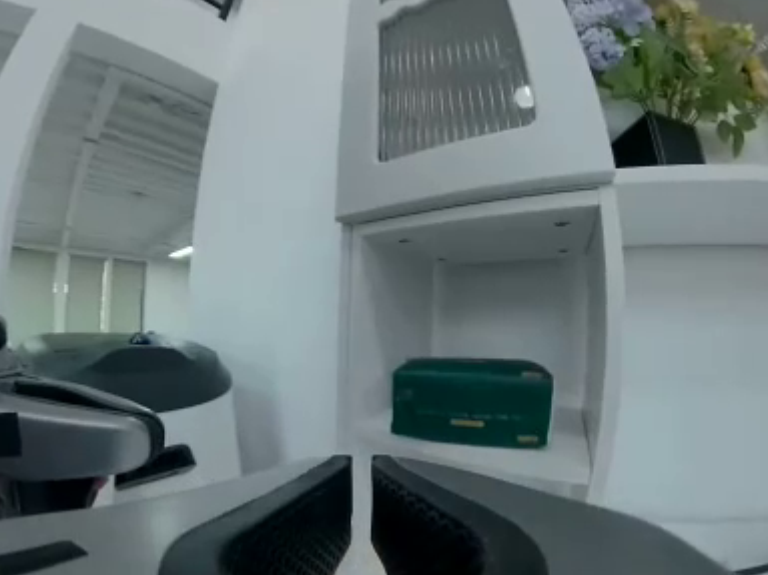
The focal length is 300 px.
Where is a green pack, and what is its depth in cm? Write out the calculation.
Location: (472, 399)
Opposite edges: (392, 399), (553, 406)
Size in the image = sqrt((553 - 392)^2 + (406 - 399)^2) = 161 px
Actual size: about 15.8 cm
Distance from the camera = focal length * actual size / size in the image = 300 * 15.8 / 161 = 29.4 cm
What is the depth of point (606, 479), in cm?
20.1
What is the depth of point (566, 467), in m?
0.224
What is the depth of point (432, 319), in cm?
53.4
